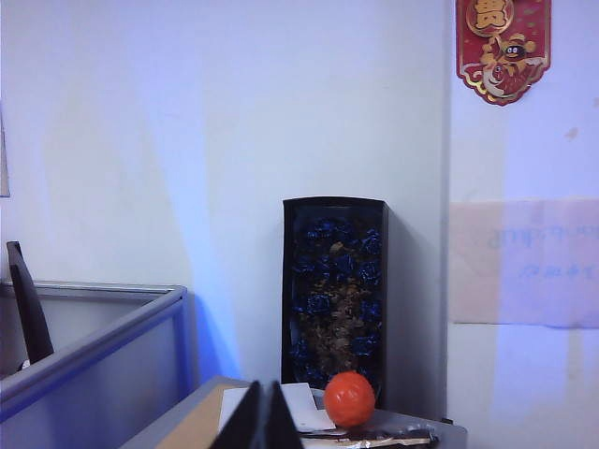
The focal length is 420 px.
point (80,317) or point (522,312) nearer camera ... point (522,312)
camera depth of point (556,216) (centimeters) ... 69
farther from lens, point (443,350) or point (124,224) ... point (124,224)
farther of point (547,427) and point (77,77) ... point (77,77)
